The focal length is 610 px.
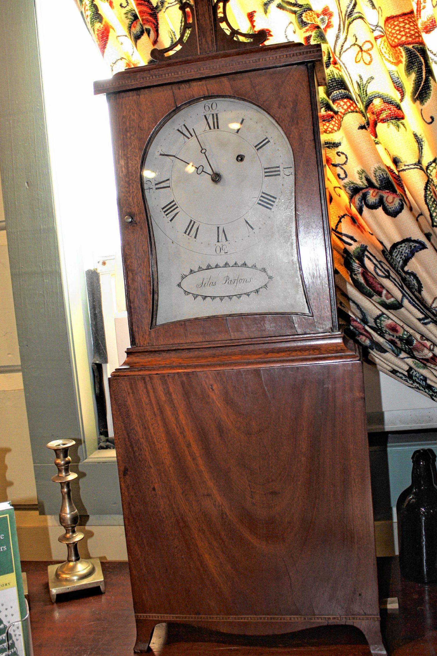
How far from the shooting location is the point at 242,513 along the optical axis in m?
0.88

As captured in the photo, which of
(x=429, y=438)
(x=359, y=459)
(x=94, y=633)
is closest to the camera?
(x=359, y=459)

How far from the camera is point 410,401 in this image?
1.24m

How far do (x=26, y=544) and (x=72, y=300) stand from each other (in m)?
0.56

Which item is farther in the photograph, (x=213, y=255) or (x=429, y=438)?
(x=429, y=438)

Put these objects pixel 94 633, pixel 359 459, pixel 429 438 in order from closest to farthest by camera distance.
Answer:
pixel 359 459 < pixel 94 633 < pixel 429 438

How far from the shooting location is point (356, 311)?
1.12 metres

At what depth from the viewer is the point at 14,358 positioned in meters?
1.38

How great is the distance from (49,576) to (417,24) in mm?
1187

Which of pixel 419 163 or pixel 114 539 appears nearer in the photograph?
pixel 419 163

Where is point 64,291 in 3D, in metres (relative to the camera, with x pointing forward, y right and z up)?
(1.29, -0.33, 0.08)

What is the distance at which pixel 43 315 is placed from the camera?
1.31 meters

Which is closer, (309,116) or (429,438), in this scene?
(309,116)

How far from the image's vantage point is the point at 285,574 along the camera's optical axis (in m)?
0.87

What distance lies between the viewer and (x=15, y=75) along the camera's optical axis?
50.0 inches

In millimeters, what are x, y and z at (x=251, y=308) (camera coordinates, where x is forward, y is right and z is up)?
(876, 47, 27)

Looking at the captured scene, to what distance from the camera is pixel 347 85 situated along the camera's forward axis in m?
1.06

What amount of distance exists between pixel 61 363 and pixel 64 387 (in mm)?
51

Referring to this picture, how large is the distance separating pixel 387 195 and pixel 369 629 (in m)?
0.68

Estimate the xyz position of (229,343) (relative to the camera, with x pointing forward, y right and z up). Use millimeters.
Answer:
(879, 16, -22)

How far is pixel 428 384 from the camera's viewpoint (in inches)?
44.4

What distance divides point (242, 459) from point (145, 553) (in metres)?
0.21

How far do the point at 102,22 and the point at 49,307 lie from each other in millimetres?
573
